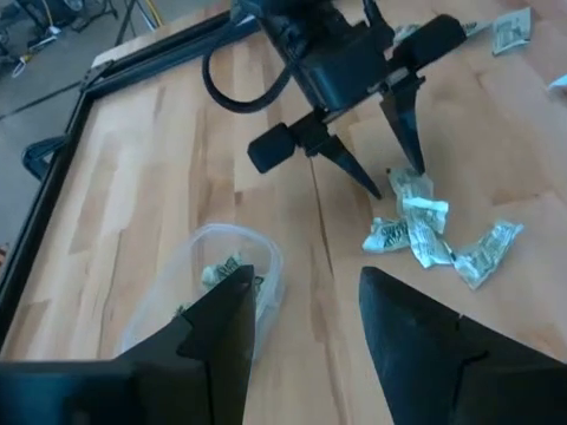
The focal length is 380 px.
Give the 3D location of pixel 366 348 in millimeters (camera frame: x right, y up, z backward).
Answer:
(58, -95, -268)

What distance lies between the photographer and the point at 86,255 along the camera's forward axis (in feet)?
1.404

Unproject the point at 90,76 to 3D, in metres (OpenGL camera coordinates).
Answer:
(-0.341, 0.241, -0.664)

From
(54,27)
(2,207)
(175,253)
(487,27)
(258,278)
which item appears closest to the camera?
(258,278)

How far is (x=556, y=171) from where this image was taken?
0.294m

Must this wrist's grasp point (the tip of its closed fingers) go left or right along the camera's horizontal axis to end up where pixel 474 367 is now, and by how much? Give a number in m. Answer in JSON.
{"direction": "right", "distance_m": 0.021}

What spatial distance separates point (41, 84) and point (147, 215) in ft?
11.436

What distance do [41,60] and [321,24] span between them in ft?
13.644

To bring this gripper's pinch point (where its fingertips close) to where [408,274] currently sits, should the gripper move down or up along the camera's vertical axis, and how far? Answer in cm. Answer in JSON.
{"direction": "down", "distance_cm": 2.6}

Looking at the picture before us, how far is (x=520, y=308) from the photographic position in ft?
0.815

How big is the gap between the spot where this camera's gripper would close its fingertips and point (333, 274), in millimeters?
205

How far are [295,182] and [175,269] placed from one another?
146mm

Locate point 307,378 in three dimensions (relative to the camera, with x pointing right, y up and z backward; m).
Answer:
(0.017, -0.117, -0.269)

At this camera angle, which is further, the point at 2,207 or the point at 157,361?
the point at 2,207

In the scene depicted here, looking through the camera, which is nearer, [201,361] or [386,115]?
[201,361]

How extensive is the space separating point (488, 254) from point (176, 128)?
40.4 centimetres

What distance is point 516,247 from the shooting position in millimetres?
272

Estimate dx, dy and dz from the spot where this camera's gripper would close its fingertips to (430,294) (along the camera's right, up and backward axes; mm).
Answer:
(97, -38, -164)

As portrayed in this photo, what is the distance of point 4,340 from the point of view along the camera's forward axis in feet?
1.292

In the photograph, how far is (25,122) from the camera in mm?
2841

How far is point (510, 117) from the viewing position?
338mm

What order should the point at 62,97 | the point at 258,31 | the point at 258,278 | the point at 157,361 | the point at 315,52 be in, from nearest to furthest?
the point at 157,361
the point at 315,52
the point at 258,278
the point at 258,31
the point at 62,97

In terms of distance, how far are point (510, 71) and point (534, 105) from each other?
5.2cm

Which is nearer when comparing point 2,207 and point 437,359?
point 437,359

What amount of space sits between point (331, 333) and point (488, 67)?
302mm

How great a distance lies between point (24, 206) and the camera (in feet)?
7.055

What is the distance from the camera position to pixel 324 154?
0.310 m
